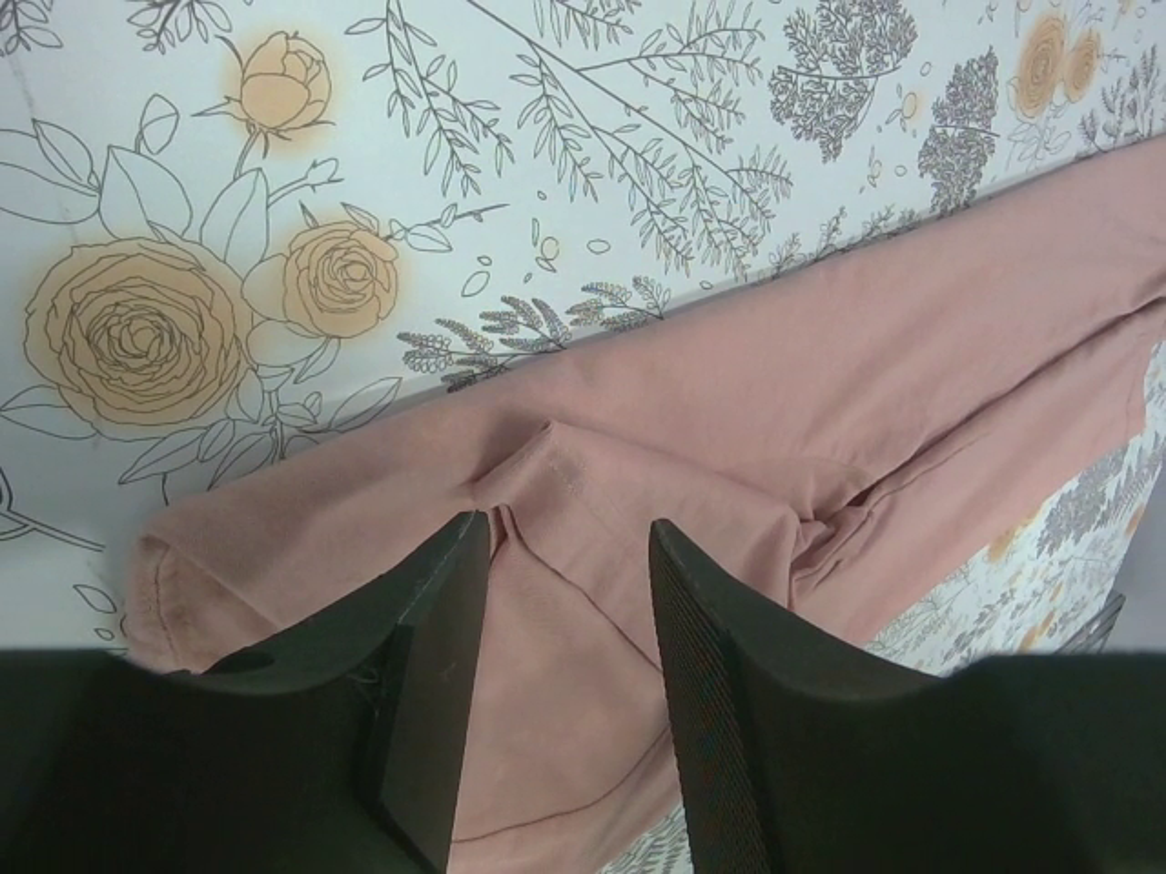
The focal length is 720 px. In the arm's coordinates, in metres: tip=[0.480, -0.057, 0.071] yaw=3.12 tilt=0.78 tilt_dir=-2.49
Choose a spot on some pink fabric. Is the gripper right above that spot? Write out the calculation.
Pink fabric: pixel (844, 423)
Spot straight below the gripper: (460, 460)
Offset right in the image ≈ 0.184 m
Offset up in the image ≈ -0.039 m, after correcting for the viewing angle (in raw pixels, the point is above the landing spot)
Image right, in the arm's axes = (cos(yaw), sin(yaw)) = (cos(3.12), sin(3.12)) = (-1.000, 0.022)
Image up, in the arm's axes = (-sin(yaw), cos(yaw)) = (-0.022, -1.000)
Move = offset right × image right + offset up × image up = 0.184 × (-1.000, 0.022) + (-0.039) × (-0.022, -1.000) = (-0.183, 0.043) m
New position = tip + move = (0.480, -0.057) + (-0.183, 0.043) = (0.297, -0.014) m
Distance to move = √((-0.183)² + 0.043²) = 0.188 m
Lined up (within 0.02 m)? 0.188 ≥ 0.02, so no
